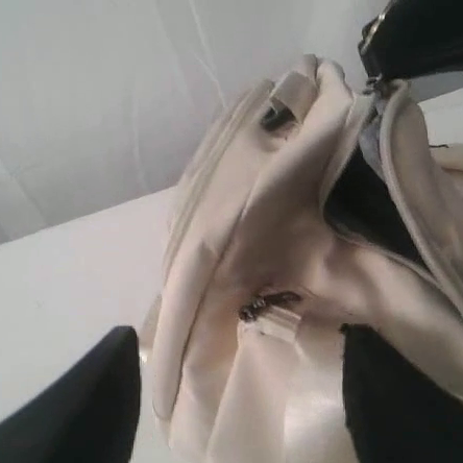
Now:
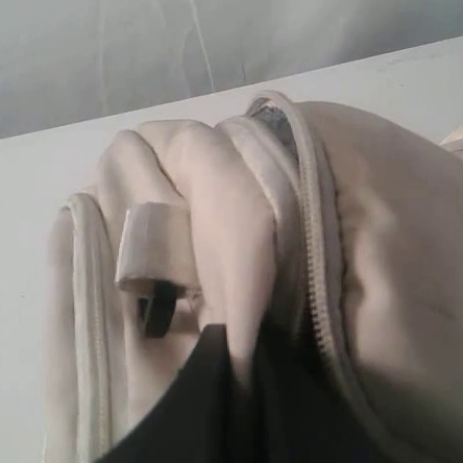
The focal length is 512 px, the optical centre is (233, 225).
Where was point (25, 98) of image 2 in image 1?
[69, 186]
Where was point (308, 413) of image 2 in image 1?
on the gripper
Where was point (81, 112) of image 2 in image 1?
[121, 192]
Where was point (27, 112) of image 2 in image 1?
[72, 198]
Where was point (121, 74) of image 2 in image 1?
[155, 155]
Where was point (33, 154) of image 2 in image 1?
[80, 239]
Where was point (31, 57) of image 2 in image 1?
[73, 149]
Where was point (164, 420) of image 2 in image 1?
on the gripper
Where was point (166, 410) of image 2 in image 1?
on the gripper
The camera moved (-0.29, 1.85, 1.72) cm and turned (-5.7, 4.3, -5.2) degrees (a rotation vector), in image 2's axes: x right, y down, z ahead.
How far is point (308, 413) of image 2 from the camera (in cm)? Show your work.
In image 1: it moves with the camera, so can't triangulate
Depth ≈ 7.9 cm
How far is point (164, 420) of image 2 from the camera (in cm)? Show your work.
In image 1: it moves with the camera, so can't triangulate
Depth ≈ 7.7 cm
